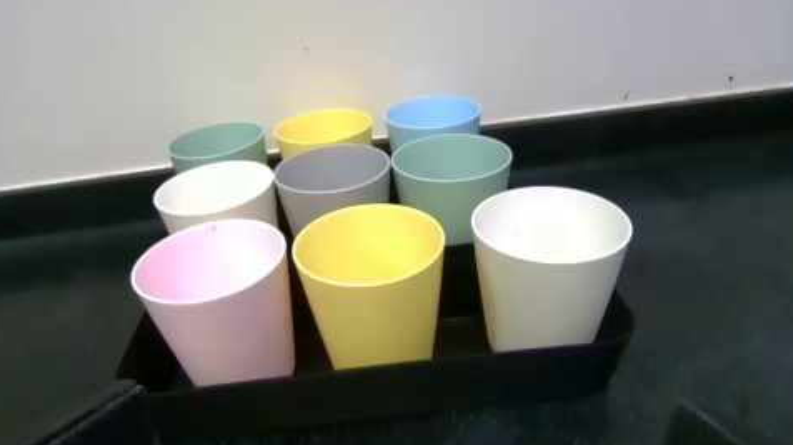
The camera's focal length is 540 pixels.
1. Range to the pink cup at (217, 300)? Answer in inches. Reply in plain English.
Along the camera's viewing axis, the pink cup at (217, 300) is 9.3 inches out.
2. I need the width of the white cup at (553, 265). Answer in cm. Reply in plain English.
The white cup at (553, 265) is roughly 6.4 centimeters across.
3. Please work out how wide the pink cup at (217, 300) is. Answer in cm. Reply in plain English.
The pink cup at (217, 300) has a width of 6.5 centimeters.
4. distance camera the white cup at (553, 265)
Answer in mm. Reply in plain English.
The distance from the camera to the white cup at (553, 265) is 236 millimeters.
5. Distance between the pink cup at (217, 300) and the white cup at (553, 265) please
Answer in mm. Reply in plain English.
The distance separating the pink cup at (217, 300) and the white cup at (553, 265) is roughly 148 millimeters.
